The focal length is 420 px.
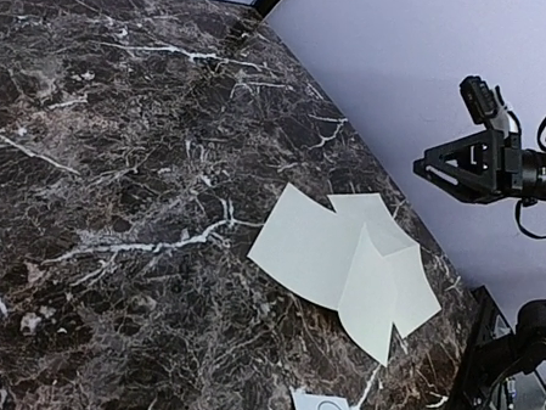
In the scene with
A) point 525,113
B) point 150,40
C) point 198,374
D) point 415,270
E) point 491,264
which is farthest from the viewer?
point 491,264

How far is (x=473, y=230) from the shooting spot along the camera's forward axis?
2.340 feet

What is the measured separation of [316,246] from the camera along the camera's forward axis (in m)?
0.461

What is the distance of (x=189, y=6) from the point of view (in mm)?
596

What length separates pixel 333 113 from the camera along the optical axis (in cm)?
70.0

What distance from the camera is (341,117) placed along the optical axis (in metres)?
0.711

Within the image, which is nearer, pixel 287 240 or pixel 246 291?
pixel 246 291

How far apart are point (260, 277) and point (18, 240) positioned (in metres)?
0.215

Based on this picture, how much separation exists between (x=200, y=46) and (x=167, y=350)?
418 mm

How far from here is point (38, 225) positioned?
10.63 inches

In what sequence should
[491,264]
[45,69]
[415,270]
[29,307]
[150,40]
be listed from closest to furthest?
[29,307], [45,69], [150,40], [415,270], [491,264]

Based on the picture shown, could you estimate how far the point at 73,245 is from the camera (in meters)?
0.282

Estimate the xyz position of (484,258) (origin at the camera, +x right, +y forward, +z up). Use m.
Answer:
(0.398, 0.712, -0.097)

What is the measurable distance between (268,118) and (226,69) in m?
0.091

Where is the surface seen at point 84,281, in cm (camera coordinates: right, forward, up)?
(-13.4, 27.1, -5.2)

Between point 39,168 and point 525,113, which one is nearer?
point 39,168

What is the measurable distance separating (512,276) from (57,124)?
29.91 inches

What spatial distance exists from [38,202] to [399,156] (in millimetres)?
643

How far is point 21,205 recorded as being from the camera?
0.882 ft

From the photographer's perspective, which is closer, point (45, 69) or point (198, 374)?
point (198, 374)

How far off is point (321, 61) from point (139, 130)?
0.517m

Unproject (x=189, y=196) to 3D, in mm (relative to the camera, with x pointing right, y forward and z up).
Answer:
(-78, 382, 8)

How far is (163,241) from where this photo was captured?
1.103ft
